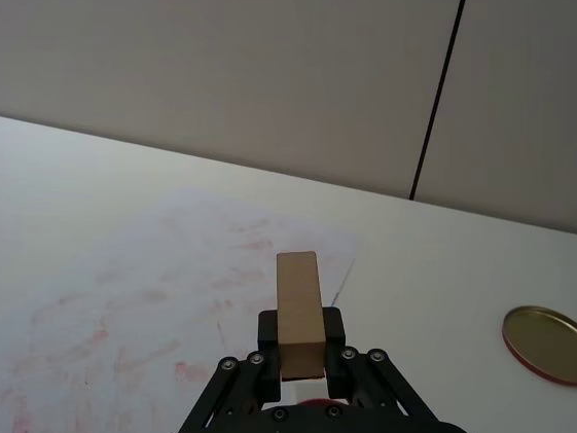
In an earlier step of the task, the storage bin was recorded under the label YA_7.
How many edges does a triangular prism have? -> A triangular prism has nine edges.
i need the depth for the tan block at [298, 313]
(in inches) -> About 6.4 inches
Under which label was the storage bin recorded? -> The storage bin was recorded under the label YA_7.
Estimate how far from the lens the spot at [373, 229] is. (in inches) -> About 15.5 inches
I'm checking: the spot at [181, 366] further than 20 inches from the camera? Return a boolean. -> False
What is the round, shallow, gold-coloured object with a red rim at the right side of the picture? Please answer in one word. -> Lid
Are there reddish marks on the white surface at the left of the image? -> Yes, there are.
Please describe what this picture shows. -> A black gripper holds a tan block above a white surface bearing reddish smudges, with a round gold-coloured lid to the right and a pale panelled backdrop behind.
